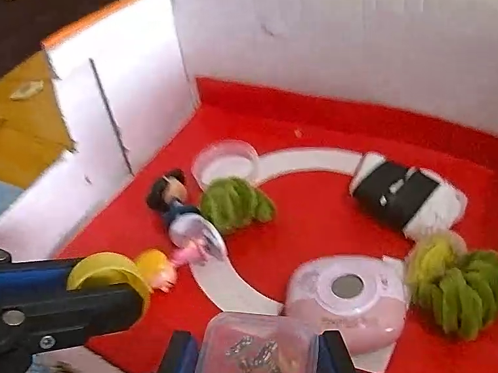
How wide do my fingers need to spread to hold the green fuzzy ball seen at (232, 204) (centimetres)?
3.5 centimetres.

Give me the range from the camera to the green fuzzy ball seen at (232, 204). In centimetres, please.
20.5 centimetres.

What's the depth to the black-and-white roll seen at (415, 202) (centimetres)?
19.4 centimetres.

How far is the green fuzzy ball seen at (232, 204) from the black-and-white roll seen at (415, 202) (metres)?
0.093 metres.

